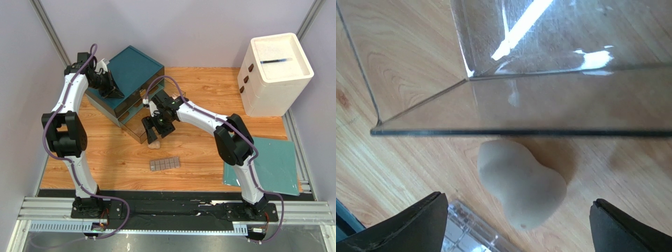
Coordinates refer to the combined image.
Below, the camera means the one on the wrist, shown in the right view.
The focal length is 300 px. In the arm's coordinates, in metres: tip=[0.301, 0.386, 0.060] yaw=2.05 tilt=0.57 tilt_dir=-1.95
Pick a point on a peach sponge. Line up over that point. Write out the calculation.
Peach sponge: at (522, 182)
Spot straight below the gripper: (526, 190)
Offset right in the image ≈ -0.004 m
Offset up in the image ≈ 0.003 m
Image right, in the arm's axes = (cos(yaw), sin(yaw)) = (cos(2.05), sin(2.05)) = (-0.461, 0.887)
Image up, in the arm's axes = (-sin(yaw), cos(yaw)) = (-0.887, -0.461)
Move = offset right × image right + offset up × image up = -0.004 × (-0.461, 0.887) + 0.003 × (-0.887, -0.461) = (-0.001, -0.005) m
Goal = tip + move = (0.301, 0.386) + (-0.001, -0.005) = (0.300, 0.381) m
Distance to move = √((-0.001)² + (-0.005)²) = 0.005 m
Lined up before moving (within 0.02 m)? 0.005 < 0.02, so yes
